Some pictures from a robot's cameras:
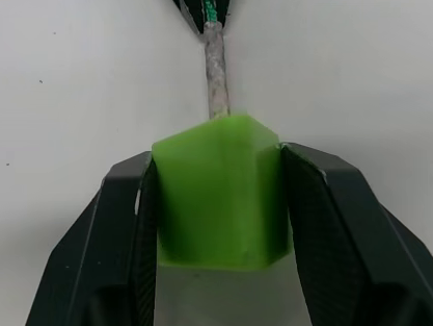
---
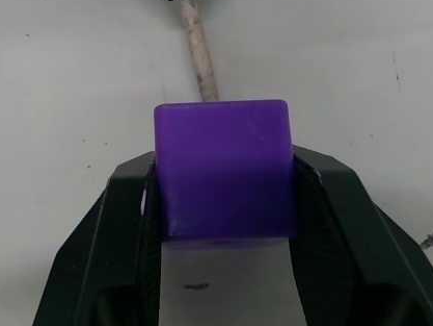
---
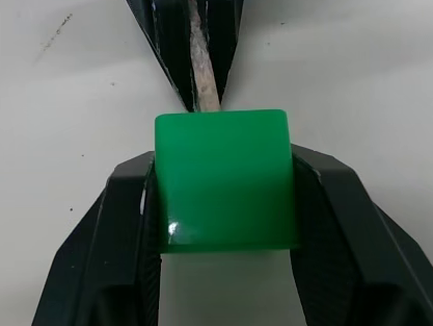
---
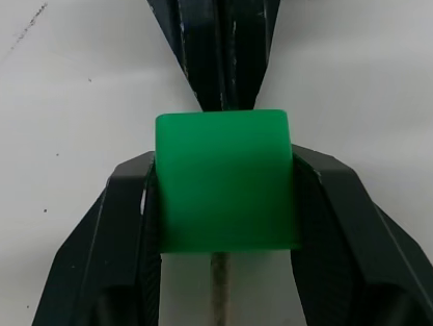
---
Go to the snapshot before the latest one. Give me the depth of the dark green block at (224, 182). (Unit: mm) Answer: 81 mm.
